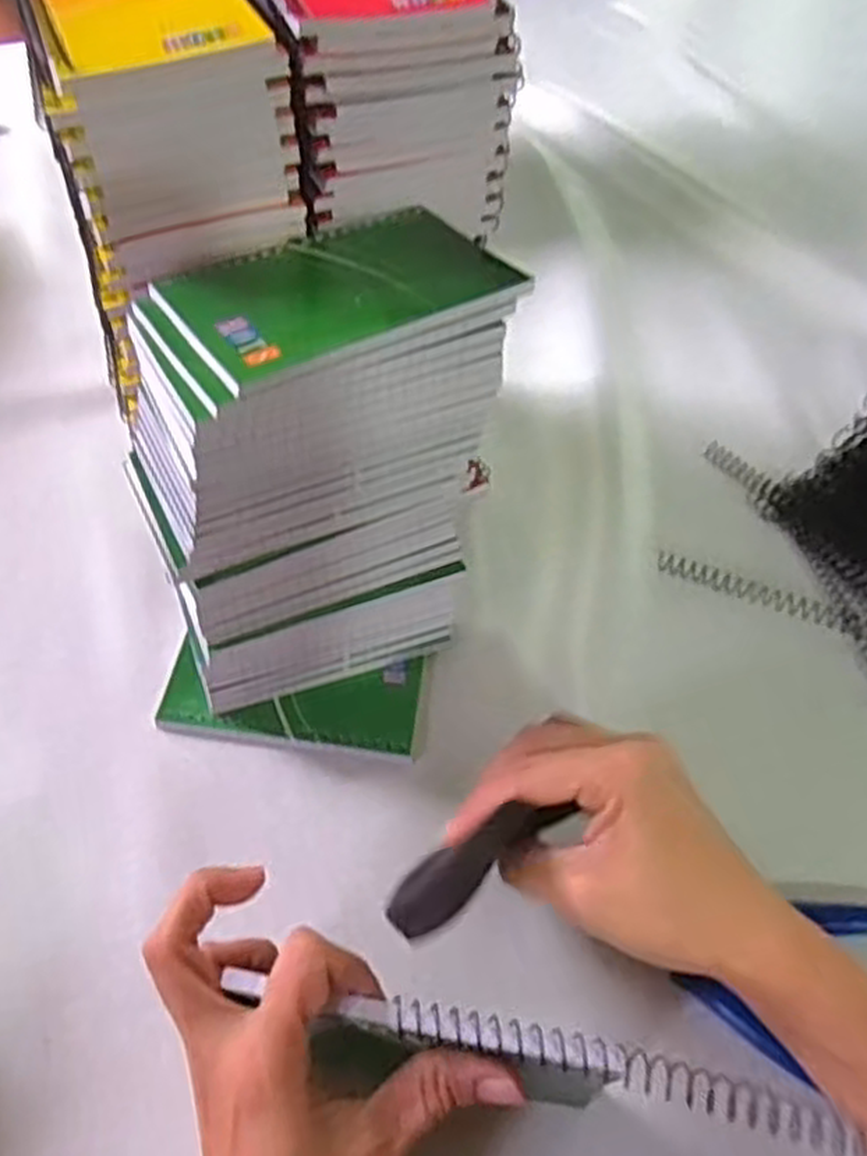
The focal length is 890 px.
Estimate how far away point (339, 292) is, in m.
0.350
